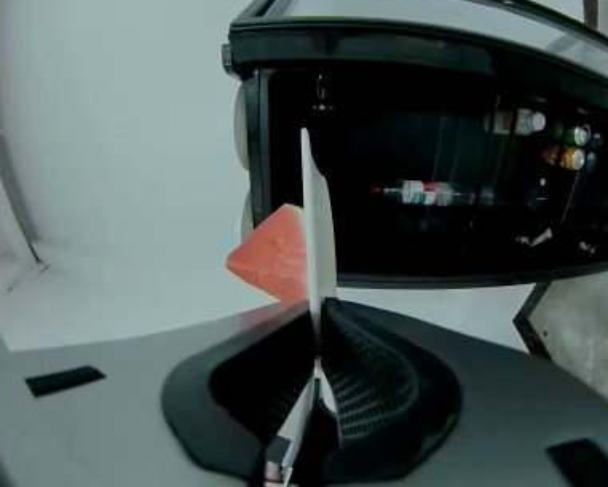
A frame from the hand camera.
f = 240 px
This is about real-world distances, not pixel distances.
point 366,391 to point 149,189 straight line:
927 mm
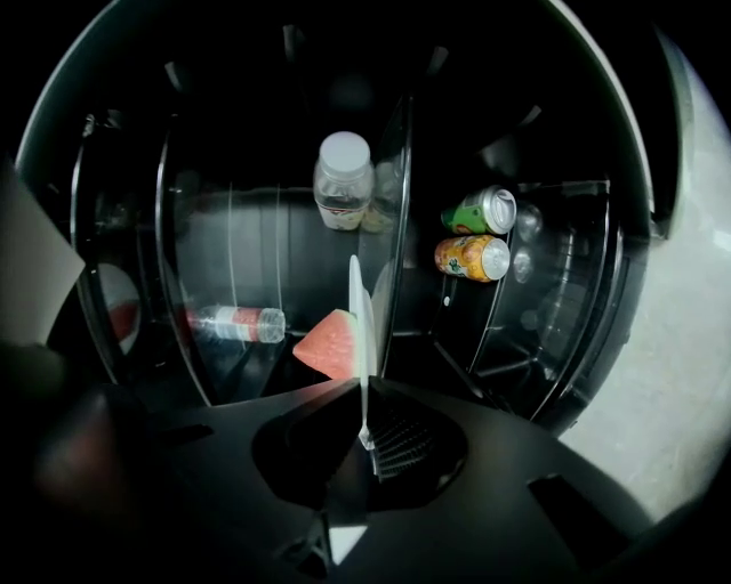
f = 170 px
point 439,292 to the slice located at 328,345 straight line:
264 mm
